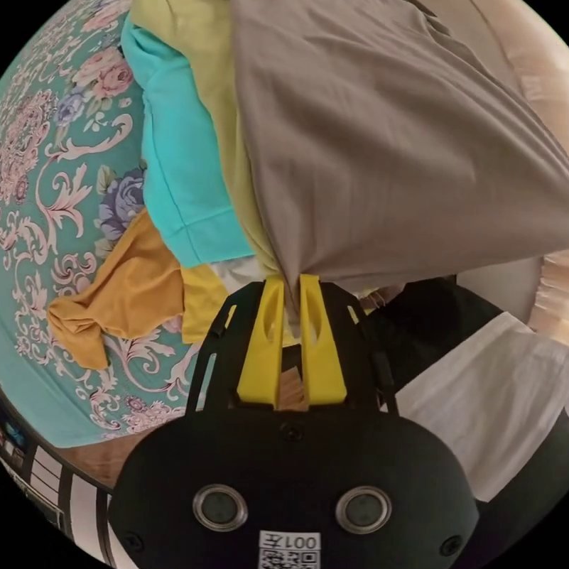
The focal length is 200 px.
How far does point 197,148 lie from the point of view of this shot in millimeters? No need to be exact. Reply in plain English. Roughly 142 mm.
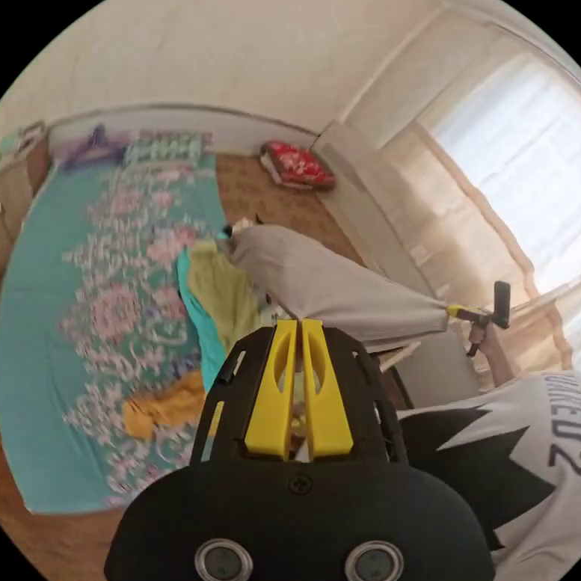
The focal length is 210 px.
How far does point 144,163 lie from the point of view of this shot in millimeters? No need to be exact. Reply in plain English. Roughly 1035 mm.
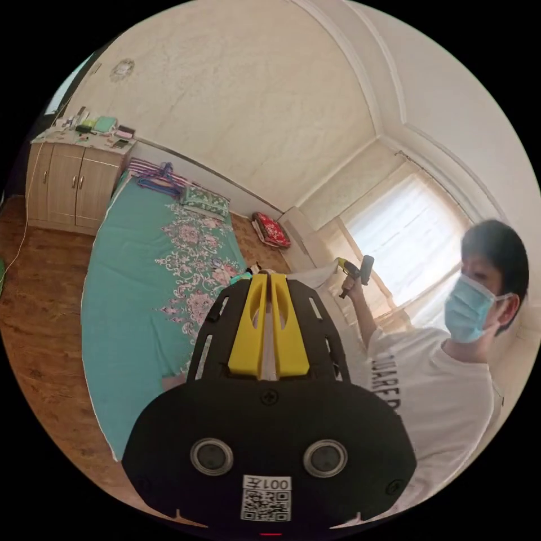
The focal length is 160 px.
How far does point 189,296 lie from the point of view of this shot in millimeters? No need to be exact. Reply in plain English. Roughly 845 mm.
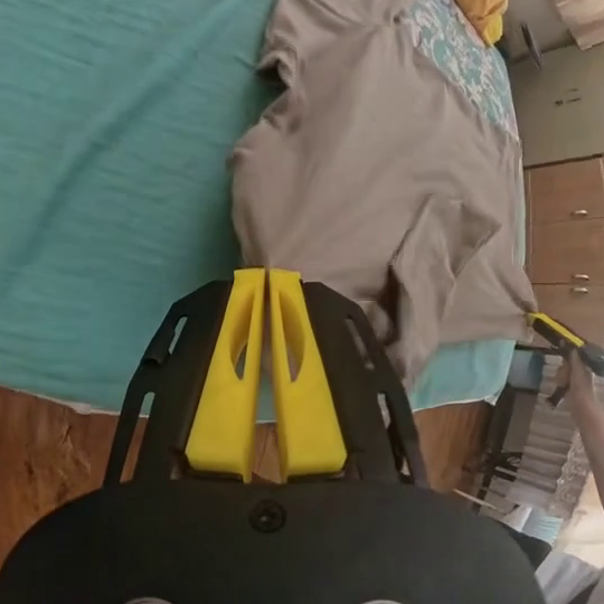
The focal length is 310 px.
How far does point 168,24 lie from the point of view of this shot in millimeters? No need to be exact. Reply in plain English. Roughly 191 mm.
